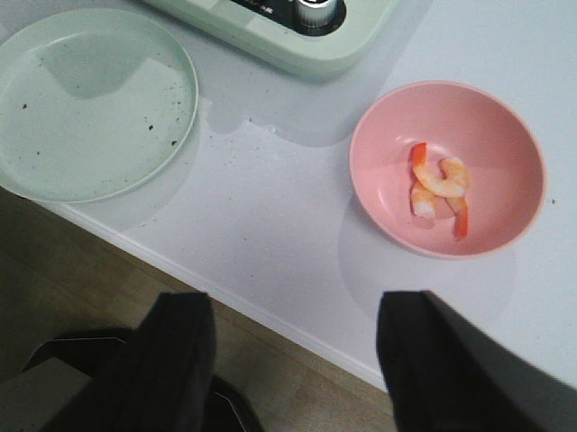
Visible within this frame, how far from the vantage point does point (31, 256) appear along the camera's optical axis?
1.093m

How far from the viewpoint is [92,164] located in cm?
36.2

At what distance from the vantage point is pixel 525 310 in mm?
334

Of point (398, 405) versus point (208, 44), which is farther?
point (208, 44)

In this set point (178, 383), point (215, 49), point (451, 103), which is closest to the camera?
point (178, 383)

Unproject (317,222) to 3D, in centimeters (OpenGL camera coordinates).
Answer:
(2.6, -1.4, -35.5)

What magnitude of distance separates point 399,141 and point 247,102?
0.444 feet

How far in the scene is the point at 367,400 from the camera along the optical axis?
1.046m

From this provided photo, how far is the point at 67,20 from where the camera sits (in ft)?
1.304

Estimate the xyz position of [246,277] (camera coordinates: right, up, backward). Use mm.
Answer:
(-30, -55, -339)

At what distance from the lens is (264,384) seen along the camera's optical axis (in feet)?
3.490

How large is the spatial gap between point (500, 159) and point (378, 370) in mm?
182

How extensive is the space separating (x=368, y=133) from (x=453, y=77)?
131 mm

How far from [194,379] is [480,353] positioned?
55mm

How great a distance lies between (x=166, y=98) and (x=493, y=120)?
0.868 feet

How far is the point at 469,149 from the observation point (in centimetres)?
35.5

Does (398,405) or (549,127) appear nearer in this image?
(398,405)

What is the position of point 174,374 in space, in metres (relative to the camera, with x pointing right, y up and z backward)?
(-0.020, -0.030, -0.080)

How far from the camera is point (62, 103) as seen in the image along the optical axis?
15.01 inches

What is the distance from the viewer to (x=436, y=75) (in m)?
0.404

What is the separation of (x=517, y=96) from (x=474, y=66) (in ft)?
0.152

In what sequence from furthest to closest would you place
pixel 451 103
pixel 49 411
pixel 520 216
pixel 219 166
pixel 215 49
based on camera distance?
pixel 49 411 > pixel 215 49 > pixel 219 166 > pixel 451 103 > pixel 520 216
